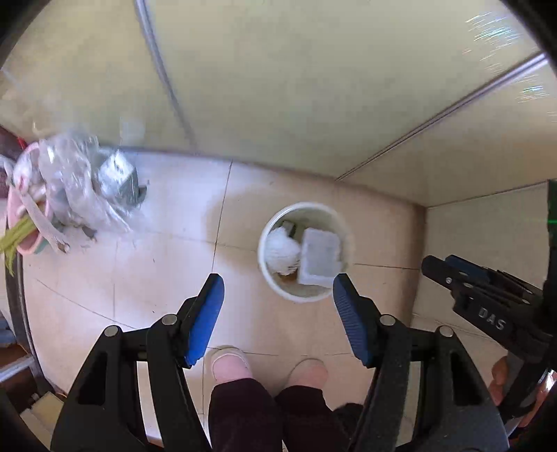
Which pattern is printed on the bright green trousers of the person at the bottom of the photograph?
The trousers are dark, not bright green.
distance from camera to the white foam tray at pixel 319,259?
about 383 mm
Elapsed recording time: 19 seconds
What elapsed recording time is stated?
The stated elapsed recording time is 19 seconds.
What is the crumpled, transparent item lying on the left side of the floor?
Clear plastic packaging
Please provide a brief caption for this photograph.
Overhead view of a tiled floor
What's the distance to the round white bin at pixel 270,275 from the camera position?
about 367 mm
